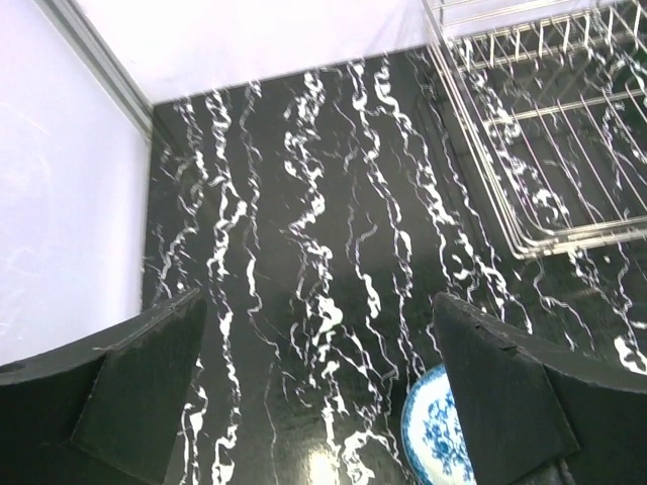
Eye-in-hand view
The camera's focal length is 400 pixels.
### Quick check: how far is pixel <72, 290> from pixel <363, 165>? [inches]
15.1 inches

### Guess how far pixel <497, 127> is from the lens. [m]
0.545 metres

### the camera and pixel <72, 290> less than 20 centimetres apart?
no

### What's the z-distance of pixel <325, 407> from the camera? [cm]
41.8 centimetres

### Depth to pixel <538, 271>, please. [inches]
17.8 inches

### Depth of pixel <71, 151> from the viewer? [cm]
46.3 centimetres

